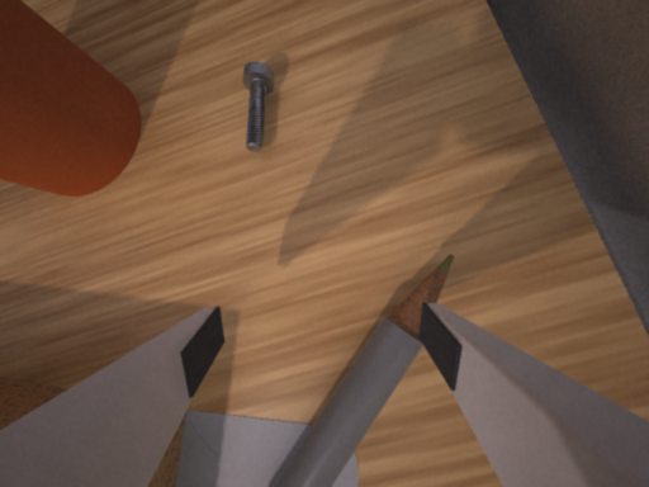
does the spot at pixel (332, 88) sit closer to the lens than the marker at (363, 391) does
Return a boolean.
false
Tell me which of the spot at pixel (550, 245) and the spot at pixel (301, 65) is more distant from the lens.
spot at pixel (301, 65)
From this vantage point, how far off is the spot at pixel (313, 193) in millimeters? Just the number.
120
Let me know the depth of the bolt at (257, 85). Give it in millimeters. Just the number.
118
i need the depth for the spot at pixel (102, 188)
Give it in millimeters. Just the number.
135
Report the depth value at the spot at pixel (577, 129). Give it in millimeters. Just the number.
111
